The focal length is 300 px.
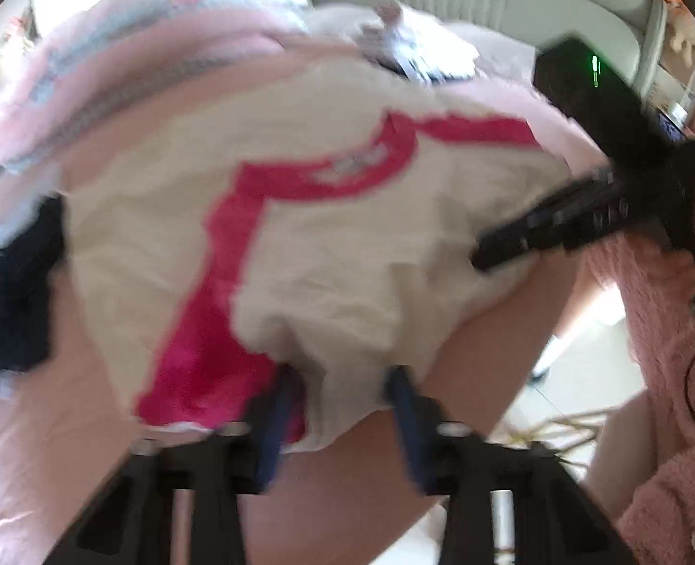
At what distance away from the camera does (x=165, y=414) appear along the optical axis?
0.395 ft

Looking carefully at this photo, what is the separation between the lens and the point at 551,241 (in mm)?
144

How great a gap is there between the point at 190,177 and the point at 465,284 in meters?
0.256

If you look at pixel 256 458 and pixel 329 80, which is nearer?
pixel 256 458

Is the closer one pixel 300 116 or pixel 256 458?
pixel 256 458

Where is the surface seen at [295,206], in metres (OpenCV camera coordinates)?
(-0.038, -0.056, 0.214)

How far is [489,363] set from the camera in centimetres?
16.4

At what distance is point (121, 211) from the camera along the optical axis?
0.227 meters

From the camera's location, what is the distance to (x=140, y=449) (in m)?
0.061

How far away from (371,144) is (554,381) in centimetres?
68.9

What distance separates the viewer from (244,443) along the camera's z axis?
0.071 m

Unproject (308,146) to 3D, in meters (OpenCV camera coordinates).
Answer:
(-0.039, -0.138, 0.281)

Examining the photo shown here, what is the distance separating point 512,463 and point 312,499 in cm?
10.9

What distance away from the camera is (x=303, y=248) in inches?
7.17

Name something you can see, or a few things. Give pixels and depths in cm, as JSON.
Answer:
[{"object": "shirt", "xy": [347, 235], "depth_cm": 19.2}]

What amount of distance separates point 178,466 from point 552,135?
56.9 cm

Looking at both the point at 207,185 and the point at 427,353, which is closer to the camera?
the point at 427,353

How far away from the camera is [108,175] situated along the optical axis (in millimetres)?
307
